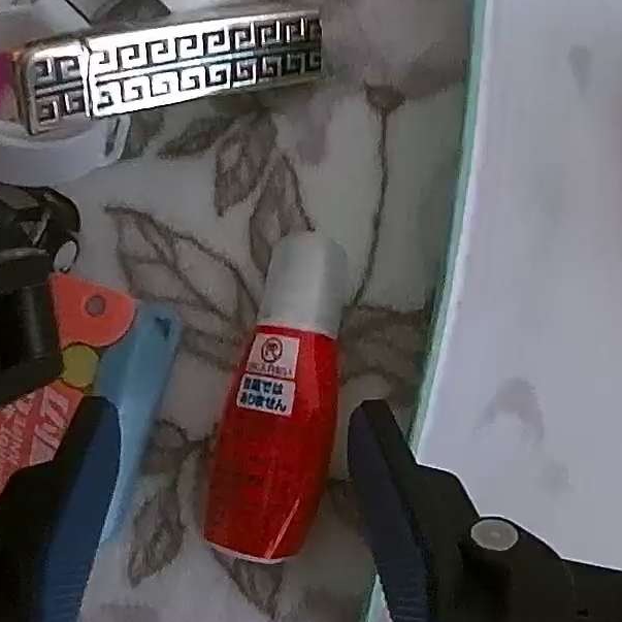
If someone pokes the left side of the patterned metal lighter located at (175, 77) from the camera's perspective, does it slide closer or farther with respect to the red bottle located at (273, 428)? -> closer
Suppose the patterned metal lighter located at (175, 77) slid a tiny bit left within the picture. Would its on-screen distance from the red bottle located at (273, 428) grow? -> yes
